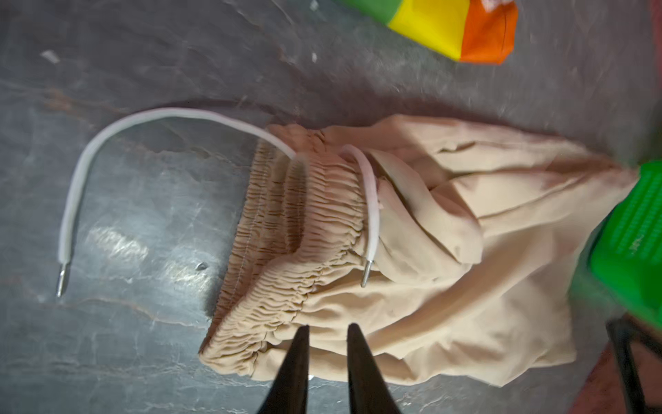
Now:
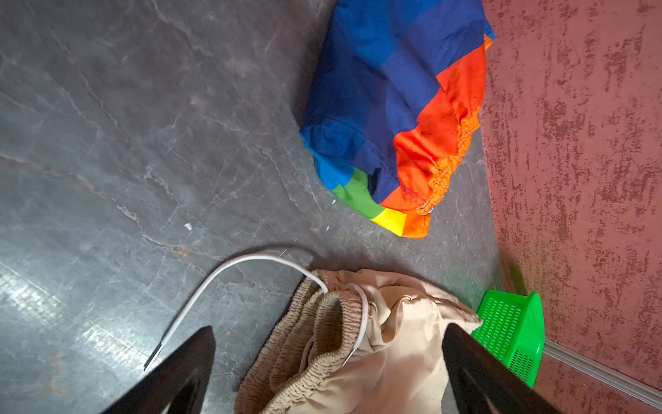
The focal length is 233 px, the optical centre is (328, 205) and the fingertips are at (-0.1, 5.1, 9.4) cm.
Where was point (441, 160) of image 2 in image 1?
out of view
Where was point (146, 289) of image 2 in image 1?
[29, 160]
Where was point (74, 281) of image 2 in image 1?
out of view
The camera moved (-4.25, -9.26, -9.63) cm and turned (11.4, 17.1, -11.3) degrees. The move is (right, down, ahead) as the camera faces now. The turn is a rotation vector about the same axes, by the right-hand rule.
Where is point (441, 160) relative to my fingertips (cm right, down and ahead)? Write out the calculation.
Match in image 1: out of view, so can't triangulate
Depth ≈ 28.5 cm
Right of the camera ≈ 13.8 cm
Down from the camera ≈ -5.1 cm
From the fingertips = (right, down, depth) − fingertips = (13.8, -5.1, 28.5) − (-0.1, 5.1, 9.4) = (13.9, -10.2, 19.1) cm
Between the fingers? no
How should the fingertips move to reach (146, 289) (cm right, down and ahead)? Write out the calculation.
Match in image 1: (29, 160)
Lens distortion: small
With the camera's turn undone = (29, 160) rotated by (-11.4, -17.1, 11.3) degrees = (-218, 93)
Disparity in x = -218 − 146 = -364 px
Pixels from centre = -218 − 328 = -546 px
Depth = (focal length × move right − pixels from centre × move ahead) ÷ disparity = (233 × (-4.25) − (-546) × (-9.63)) ÷ (-364) = (-990.25 − 5257.98) ÷ (-364) = -6248.23 ÷ (-364) = 17.2 cm
Right of the camera ≈ -13.5 cm
Down from the camera ≈ 5.8 cm
From the fingertips = (right, down, depth) − fingertips = (-13.5, 5.8, 17.2) − (-0.1, 5.1, 9.4) = (-13.4, 0.7, 7.8) cm
Between the fingers? no
